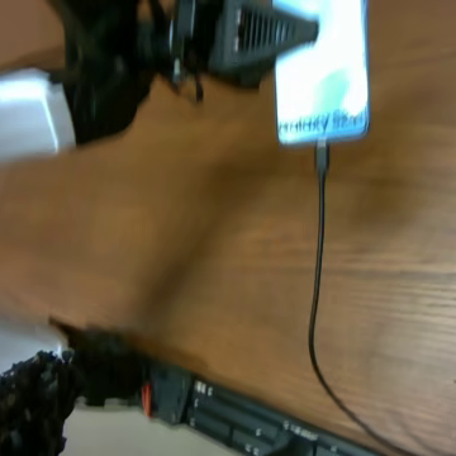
Query: Right or left: which way to slide the gripper toward the phone?
Result: right
Query: how far forward along the approach axis is the phone relative to the finger tips
Measure in mm. Number only.
Result: 265
Query: In the robot's wrist image, does the tool tip move up or down to aim at the phone?
Result: up
